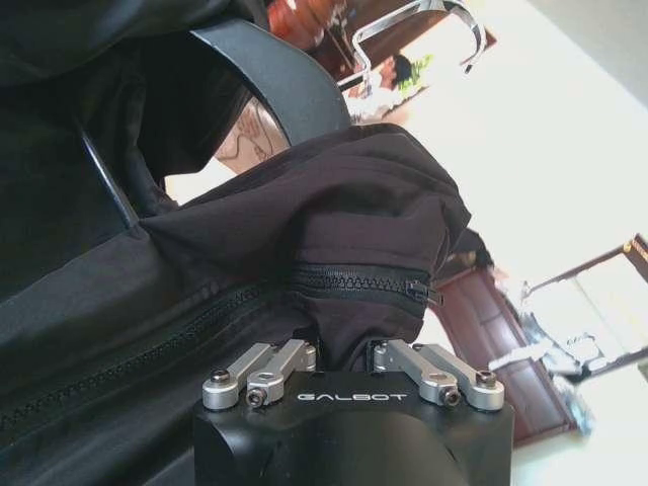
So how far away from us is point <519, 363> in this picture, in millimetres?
about 2535 mm

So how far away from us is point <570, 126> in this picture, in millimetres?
about 3360 mm

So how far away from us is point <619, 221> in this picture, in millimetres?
about 2949 mm

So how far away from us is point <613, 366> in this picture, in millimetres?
about 2647 mm

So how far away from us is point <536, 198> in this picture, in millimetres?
about 3301 mm

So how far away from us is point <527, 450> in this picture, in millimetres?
about 2752 mm

